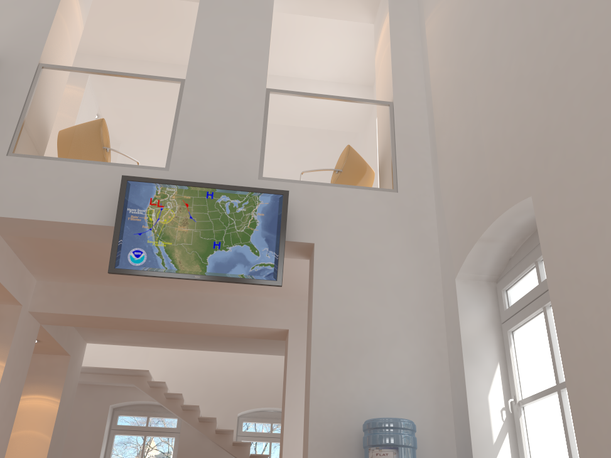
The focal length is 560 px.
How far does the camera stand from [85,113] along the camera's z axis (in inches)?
205

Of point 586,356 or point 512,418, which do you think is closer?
point 586,356

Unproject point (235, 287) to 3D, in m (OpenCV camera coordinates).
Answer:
(-0.86, 0.73, 6.89)

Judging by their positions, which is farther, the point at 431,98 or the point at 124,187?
the point at 431,98

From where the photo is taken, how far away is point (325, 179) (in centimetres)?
519

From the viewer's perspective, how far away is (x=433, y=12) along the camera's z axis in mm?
5774

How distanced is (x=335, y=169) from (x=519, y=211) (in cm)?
200

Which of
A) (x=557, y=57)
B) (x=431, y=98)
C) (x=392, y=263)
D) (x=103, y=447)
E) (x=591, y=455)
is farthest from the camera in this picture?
(x=103, y=447)

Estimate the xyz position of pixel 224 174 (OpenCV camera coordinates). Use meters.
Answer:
(-0.74, -0.50, 5.06)

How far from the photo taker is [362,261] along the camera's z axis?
15.8 feet

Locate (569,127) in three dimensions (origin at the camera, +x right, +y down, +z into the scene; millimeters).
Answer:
(1427, -552, 3002)

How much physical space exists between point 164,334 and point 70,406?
183 centimetres

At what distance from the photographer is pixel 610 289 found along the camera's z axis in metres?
2.53

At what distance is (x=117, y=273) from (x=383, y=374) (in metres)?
2.26

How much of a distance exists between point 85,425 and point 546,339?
27.5 ft

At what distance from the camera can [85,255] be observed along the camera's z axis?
6200mm

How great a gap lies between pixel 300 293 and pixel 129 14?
4.53 metres

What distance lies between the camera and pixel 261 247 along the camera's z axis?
182 inches

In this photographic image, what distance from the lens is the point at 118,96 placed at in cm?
536

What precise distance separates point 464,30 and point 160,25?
15.6 feet

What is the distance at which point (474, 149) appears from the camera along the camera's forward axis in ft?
14.2

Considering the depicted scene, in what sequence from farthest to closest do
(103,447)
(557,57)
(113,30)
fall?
(103,447)
(113,30)
(557,57)

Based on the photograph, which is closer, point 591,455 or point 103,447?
point 591,455
